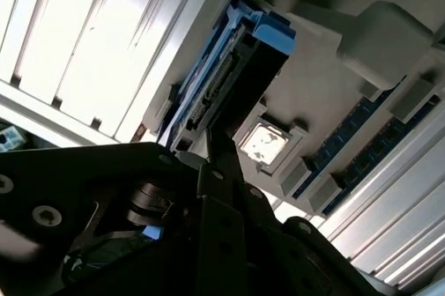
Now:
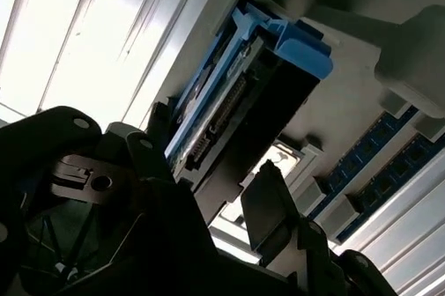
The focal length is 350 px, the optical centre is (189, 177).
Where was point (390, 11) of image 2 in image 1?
[365, 7]
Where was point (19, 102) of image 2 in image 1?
[38, 90]
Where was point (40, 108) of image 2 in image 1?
[56, 97]
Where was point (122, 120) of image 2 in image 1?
[130, 106]
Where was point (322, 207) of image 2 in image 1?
[308, 183]
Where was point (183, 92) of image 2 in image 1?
[184, 80]
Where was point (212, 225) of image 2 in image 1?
hidden
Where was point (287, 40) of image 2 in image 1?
[261, 26]
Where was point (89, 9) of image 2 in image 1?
[102, 7]
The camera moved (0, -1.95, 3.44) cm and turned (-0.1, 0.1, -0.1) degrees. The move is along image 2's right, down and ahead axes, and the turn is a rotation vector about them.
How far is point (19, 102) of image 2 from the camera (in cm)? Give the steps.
Same point in image 1: (38, 90)
Lens distortion: small
Without the rotation = (38, 90) rotated by (0.1, -0.1, 0.1) degrees = (37, 89)
Shift in x = 37 - 19 = 18 px
Pixels from centre = 37 - 189 = -152 px
Depth = (focal length * move right - pixels from centre * move ahead) / shift = (350 * 0 - (-152) * 3.44) / 18 = (0 - (-522.88)) / 18 = 522.88 / 18 = 29.0 cm
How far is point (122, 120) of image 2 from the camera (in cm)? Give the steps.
Same point in image 1: (130, 106)
Lens distortion: small
Without the rotation = (130, 106) rotated by (0.1, -0.1, 0.1) degrees = (129, 105)
Shift in y = 105 - 120 = -15 px
Pixels from centre = 105 - 177 = -72 px
Depth = (focal length * move down - pixels from centre * move ahead) / shift = (350 * (-1.95) - (-72) * 3.44) / (-15) = (-682.5 - (-247.68)) / (-15) = -434.82 / (-15) = 29.0 cm
